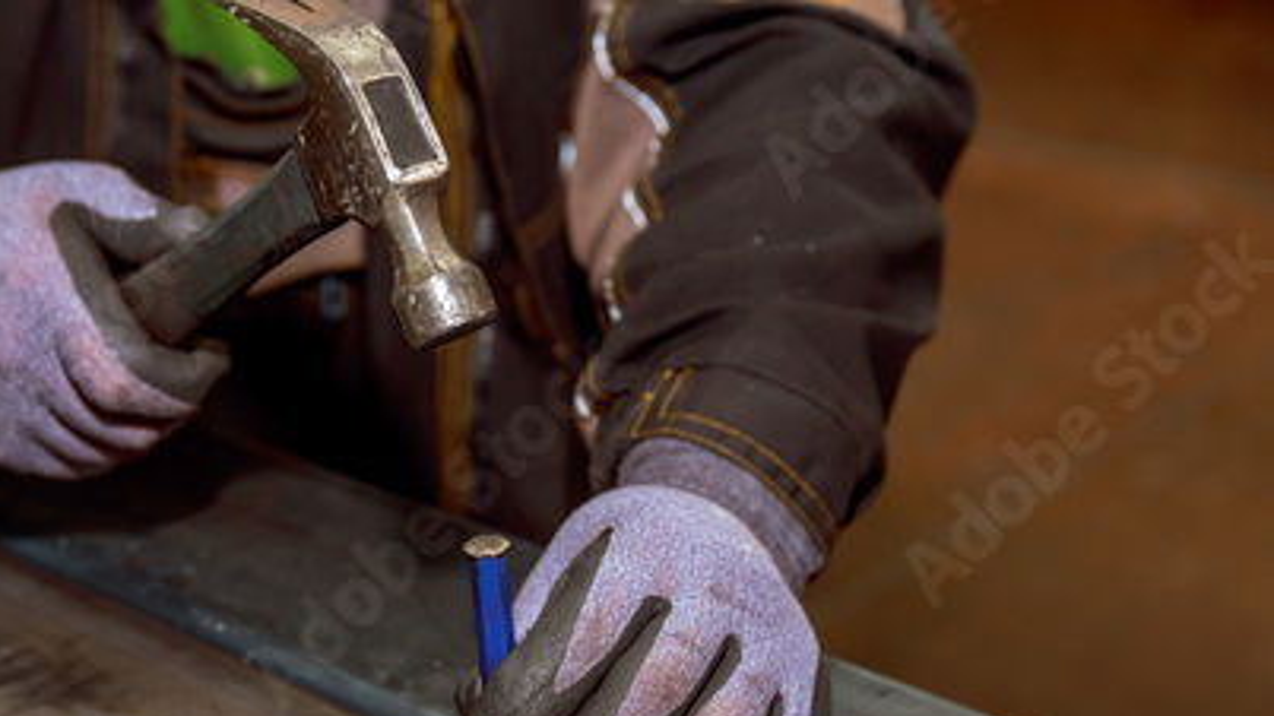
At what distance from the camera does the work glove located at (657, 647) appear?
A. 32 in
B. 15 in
A
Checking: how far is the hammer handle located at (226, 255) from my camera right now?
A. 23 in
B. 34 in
B
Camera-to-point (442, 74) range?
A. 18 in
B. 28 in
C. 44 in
C
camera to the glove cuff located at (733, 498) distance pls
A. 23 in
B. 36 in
B
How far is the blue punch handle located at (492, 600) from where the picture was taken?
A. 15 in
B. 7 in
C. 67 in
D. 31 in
D
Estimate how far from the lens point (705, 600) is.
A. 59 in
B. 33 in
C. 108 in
B
